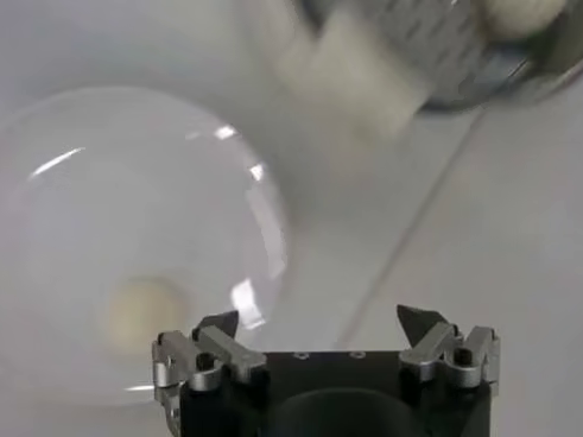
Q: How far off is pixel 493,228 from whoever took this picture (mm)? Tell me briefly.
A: Depth: 549mm.
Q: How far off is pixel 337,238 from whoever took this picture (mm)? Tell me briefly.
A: Depth: 483mm.
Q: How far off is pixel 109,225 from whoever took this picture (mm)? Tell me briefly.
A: Depth: 392mm.
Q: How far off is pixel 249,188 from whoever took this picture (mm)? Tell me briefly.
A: Depth: 417mm.
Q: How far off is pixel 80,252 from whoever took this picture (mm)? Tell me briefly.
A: Depth: 387mm.
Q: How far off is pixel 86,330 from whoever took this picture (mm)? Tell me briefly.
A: Depth: 400mm.
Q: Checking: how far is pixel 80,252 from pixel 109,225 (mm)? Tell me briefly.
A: They're about 38mm apart.
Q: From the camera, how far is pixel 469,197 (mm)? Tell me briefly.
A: The camera is 536mm from pixel 469,197.
